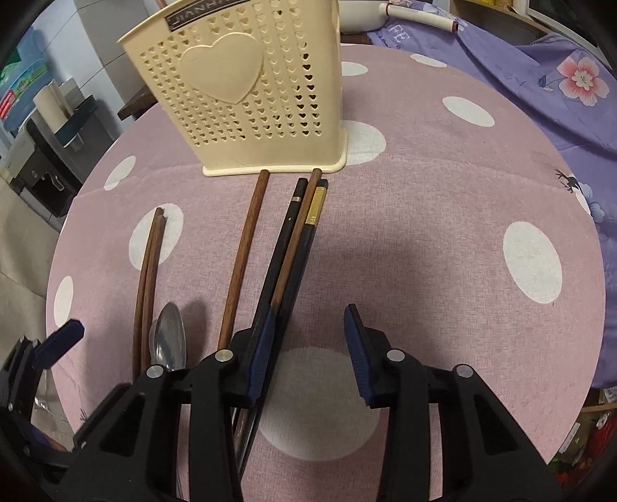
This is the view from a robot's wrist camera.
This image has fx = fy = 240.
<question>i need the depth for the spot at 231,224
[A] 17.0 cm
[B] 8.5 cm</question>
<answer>A</answer>
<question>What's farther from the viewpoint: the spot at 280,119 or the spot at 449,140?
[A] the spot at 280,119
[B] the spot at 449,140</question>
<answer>B</answer>
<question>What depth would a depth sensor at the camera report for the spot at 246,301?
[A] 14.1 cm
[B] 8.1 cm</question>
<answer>A</answer>
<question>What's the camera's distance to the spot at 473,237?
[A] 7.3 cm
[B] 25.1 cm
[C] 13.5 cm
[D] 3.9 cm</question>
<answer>C</answer>
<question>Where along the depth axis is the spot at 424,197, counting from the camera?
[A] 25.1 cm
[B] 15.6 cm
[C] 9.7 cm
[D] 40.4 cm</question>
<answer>B</answer>
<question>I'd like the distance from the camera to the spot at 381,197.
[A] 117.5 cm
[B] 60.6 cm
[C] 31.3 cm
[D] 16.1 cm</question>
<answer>D</answer>
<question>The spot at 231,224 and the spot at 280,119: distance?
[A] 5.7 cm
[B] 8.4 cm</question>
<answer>B</answer>
